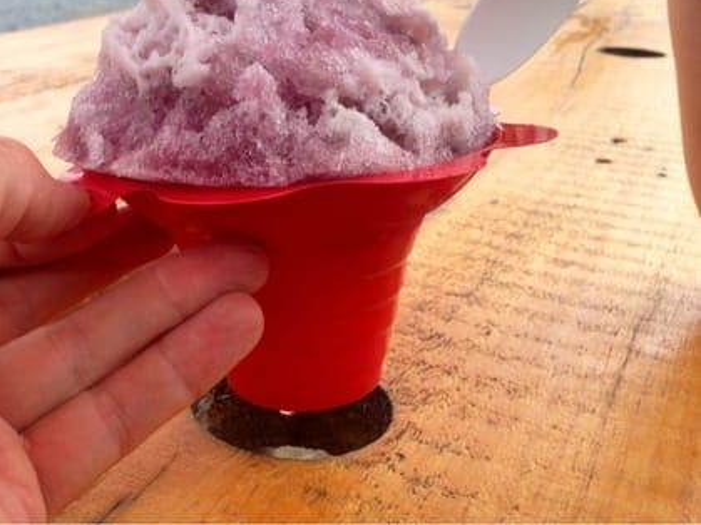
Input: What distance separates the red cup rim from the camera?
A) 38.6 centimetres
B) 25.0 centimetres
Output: A
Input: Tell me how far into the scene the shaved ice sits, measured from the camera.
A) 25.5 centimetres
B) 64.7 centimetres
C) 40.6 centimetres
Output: C
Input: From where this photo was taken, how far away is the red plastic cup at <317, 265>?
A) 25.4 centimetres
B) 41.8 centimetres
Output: B
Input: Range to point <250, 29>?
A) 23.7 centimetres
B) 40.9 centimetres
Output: B
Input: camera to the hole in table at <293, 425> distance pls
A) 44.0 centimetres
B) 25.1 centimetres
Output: A
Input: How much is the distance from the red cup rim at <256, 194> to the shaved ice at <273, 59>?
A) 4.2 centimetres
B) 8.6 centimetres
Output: A
